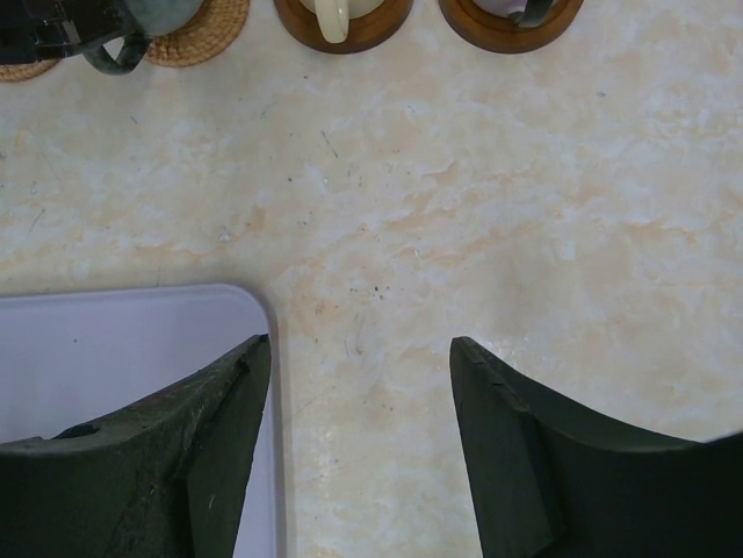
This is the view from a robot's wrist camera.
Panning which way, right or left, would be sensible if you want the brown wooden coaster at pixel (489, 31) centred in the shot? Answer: Right.
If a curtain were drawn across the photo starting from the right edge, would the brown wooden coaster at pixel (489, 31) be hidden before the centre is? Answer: Yes.
